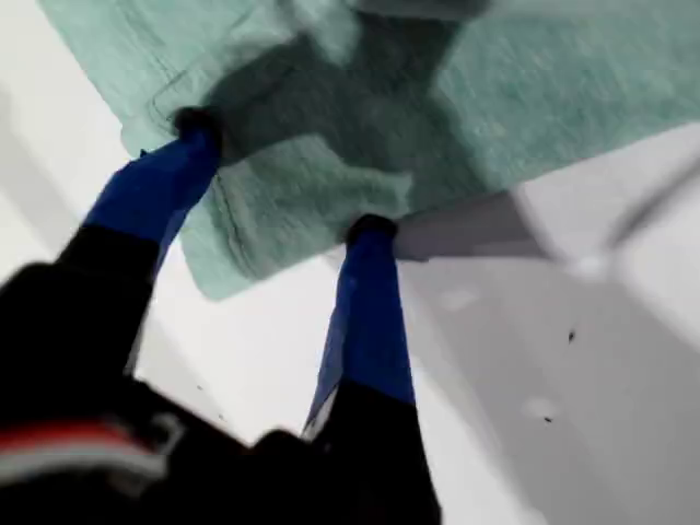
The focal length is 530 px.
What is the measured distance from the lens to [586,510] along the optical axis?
16.4cm

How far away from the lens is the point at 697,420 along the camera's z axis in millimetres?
133

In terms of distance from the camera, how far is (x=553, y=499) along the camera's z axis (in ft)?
0.552

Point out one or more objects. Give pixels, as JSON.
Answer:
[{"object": "tshirt", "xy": [525, 98]}]

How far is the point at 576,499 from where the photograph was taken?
0.165 m

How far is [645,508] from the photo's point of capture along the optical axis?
154 mm
